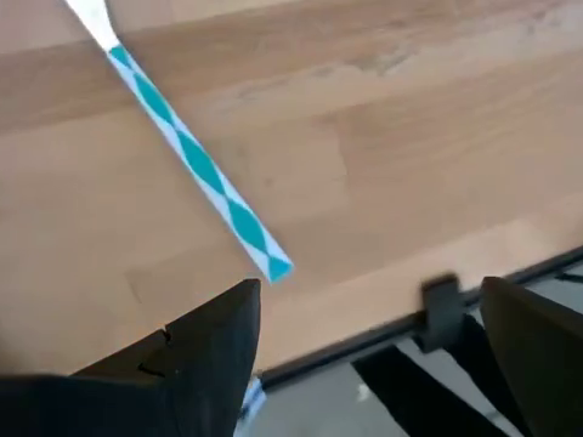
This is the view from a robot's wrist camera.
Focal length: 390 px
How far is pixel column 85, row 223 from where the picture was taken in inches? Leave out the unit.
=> 7.1
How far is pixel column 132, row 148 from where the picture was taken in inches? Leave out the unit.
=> 6.8
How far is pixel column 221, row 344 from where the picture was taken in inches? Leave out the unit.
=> 3.1
